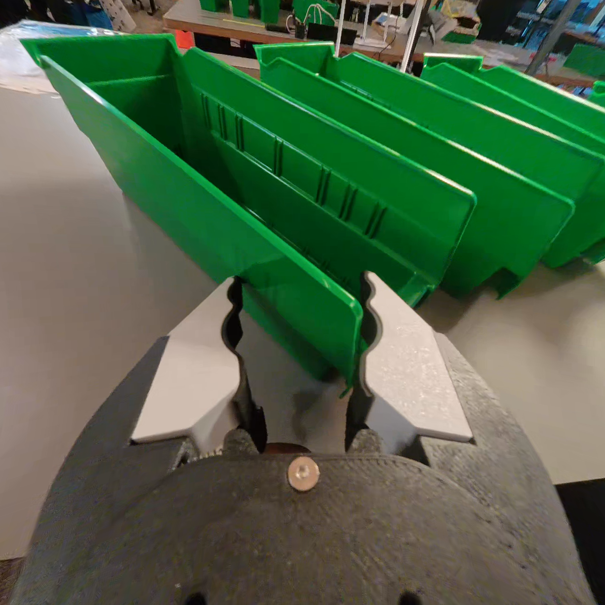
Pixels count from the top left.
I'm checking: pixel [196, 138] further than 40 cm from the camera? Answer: no
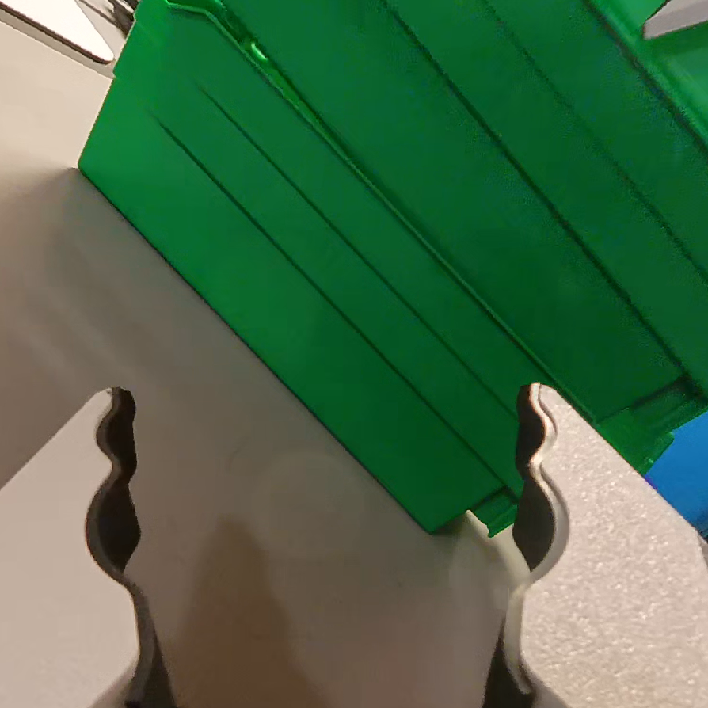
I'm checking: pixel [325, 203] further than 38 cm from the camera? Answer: no
